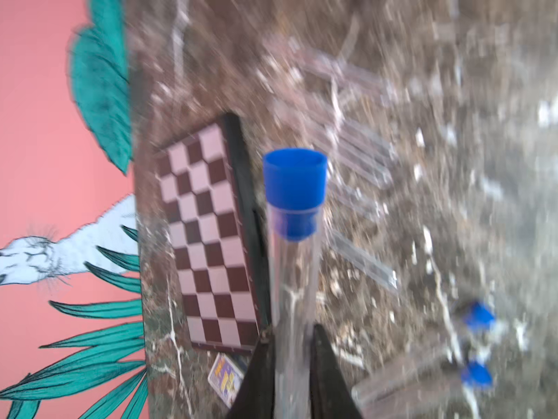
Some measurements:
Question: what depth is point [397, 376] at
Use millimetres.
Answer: 233mm

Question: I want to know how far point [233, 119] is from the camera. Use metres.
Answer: 0.29m

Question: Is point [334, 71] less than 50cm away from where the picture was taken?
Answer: yes

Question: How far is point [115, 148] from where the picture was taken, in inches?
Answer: 18in

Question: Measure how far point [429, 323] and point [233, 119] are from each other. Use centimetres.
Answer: 29cm

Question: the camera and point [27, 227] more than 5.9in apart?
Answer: yes

